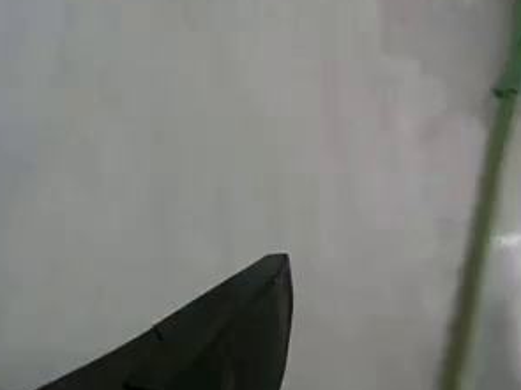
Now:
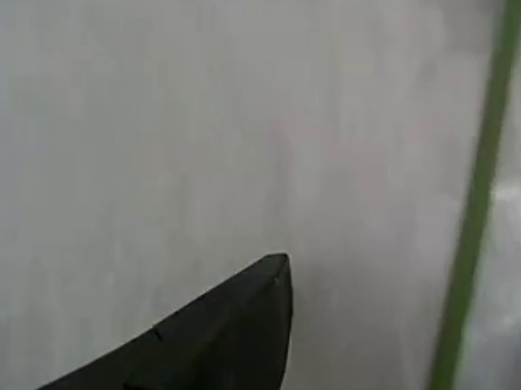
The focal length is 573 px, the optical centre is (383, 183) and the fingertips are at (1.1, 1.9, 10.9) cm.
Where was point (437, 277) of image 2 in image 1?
[437, 317]
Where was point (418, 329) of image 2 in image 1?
[422, 356]
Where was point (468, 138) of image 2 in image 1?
[469, 192]
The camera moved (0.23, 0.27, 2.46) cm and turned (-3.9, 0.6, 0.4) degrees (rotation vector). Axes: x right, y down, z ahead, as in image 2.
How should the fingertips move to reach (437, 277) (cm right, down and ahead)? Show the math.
Same point in image 1: (437, 317)
Lens distortion: small
Without the rotation = (437, 317) rotated by (3.9, -0.6, -0.4) degrees = (431, 276)
Parallax in x = 431 - 437 = -6 px, too small to triangulate
Estimated depth ≈ 11.9 cm
Right of the camera = (x - centre x) × depth / focal length = (437 - 383) × 11.9 / 573 = 1.1 cm
Down from the camera = (y - centre y) × depth / focal length = (277 - 183) × 11.9 / 573 = 2.0 cm
From the fingertips = (right, down, depth) - fingertips = (1.1, 2.0, 11.9) - (1.1, 1.9, 10.9) = (0.0, 0.1, 1.0) cm
Between the fingers? maybe
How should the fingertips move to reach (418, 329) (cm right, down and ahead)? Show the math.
Same point in image 1: (422, 356)
Lens distortion: small
Without the rotation = (422, 356) rotated by (3.9, -0.6, -0.4) degrees = (416, 314)
Parallax in y = 314 - 329 = -15 px
Pixels from centre = 314 - 183 = 131 px
Depth = (focal length × move down - pixels from centre × move ahead) / parallax = (573 × 0.27 - 131 × 2.46) / (-15) = (154.71 - 322.26) / (-15) = -167.55 / (-15) = 11.2 cm
Right of the camera = (x - centre x) × depth / focal length = (418 - 383) × 11.2 / 573 = 0.7 cm
Down from the camera = (y - centre y) × depth / focal length = (329 - 183) × 11.2 / 573 = 2.9 cm
From the fingertips = (right, down, depth) - fingertips = (0.7, 2.9, 11.2) - (1.1, 1.9, 10.9) = (-0.4, 1.0, 0.3) cm
Between the fingers? maybe
